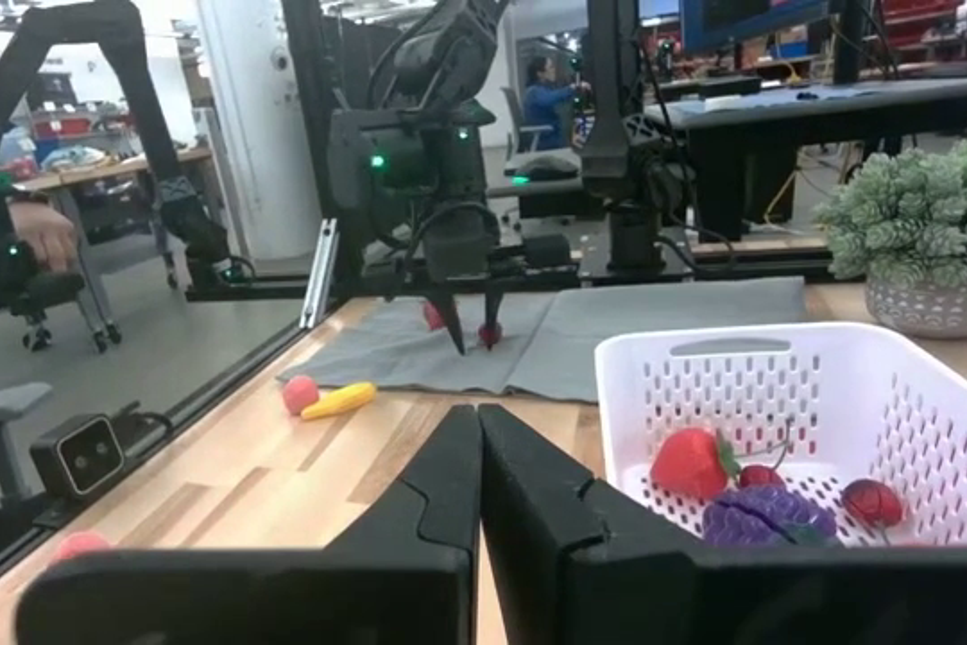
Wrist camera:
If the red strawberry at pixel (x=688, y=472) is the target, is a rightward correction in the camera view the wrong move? No.
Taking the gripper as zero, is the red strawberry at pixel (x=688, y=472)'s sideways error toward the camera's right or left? Right.
